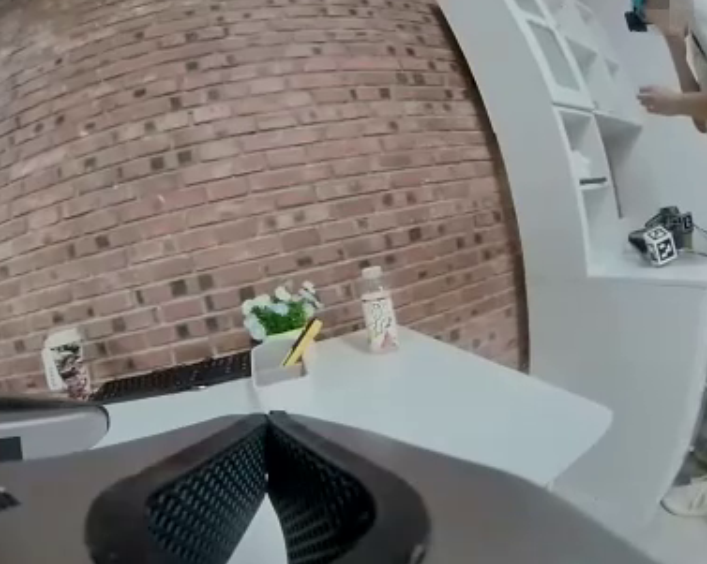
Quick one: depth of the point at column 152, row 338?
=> 24.4 in
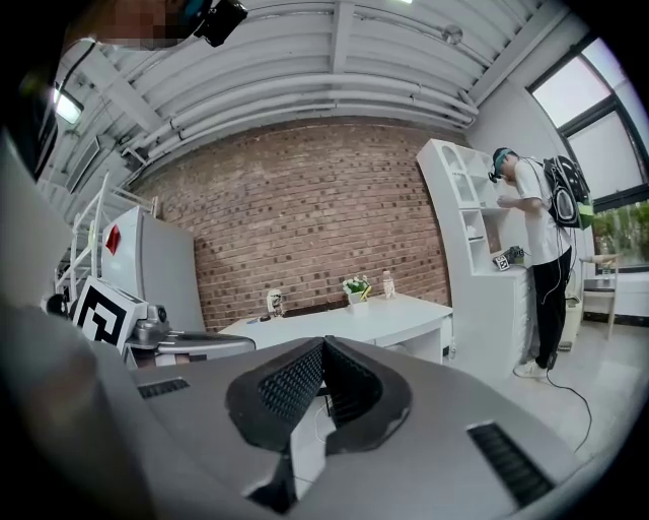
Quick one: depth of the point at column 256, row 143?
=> 45.4 in
